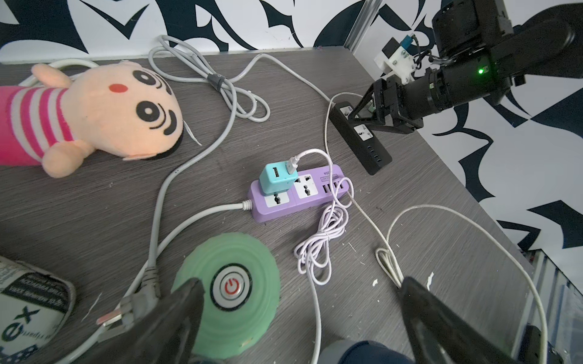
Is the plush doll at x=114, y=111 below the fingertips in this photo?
no
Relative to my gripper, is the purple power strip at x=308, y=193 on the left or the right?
right
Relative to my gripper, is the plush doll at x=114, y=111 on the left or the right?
left
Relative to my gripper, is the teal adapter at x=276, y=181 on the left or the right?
left
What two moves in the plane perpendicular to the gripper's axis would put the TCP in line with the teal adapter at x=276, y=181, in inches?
1.0 inches to the left / 1.1 inches down
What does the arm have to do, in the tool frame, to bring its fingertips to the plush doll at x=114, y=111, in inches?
7.3 inches to the left / 1.9 inches up / 5.8 inches forward
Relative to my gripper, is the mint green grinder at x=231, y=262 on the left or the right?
left
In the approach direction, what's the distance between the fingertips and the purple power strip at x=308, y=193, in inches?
7.9 inches
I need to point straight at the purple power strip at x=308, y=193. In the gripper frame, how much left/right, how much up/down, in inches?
0.7 inches to the right / 2.9 inches down
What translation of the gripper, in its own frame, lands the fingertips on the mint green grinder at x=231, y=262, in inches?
1.9 inches to the left / 1.4 inches down / 1.8 inches forward
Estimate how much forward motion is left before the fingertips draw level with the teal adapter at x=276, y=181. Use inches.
6.0 inches
